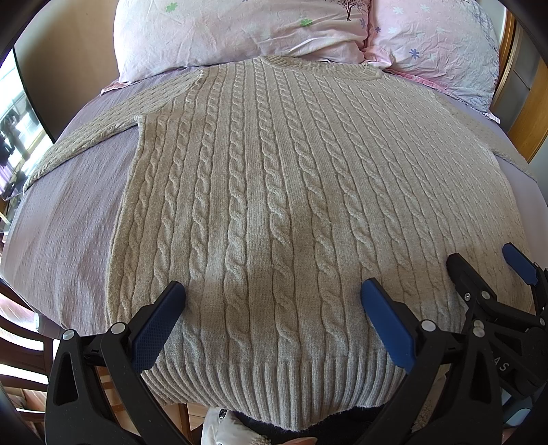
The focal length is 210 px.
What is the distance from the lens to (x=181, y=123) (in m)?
0.180

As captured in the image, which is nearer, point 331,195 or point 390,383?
point 390,383

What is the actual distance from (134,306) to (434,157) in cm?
28.9

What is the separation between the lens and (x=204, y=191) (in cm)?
14.0

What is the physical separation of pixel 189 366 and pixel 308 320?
0.069 m

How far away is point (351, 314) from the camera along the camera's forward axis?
0.332 ft

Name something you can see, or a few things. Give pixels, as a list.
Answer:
- beige cable-knit sweater (274, 191)
- lilac sheet (69, 219)

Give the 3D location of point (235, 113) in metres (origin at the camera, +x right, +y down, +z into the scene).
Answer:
(-0.038, -0.111, 0.192)

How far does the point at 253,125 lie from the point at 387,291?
17.2cm

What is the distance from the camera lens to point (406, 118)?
20.1 cm

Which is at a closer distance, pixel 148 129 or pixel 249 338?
pixel 249 338

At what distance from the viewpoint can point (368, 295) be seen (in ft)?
0.317

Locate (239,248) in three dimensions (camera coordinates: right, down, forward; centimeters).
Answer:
(-1.9, 1.5, 12.0)

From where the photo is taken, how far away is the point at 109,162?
0.173m

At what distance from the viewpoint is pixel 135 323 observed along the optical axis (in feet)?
0.217

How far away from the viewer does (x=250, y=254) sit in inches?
4.67

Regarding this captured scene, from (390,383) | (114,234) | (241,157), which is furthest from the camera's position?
(241,157)

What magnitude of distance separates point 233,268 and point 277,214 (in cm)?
4.3
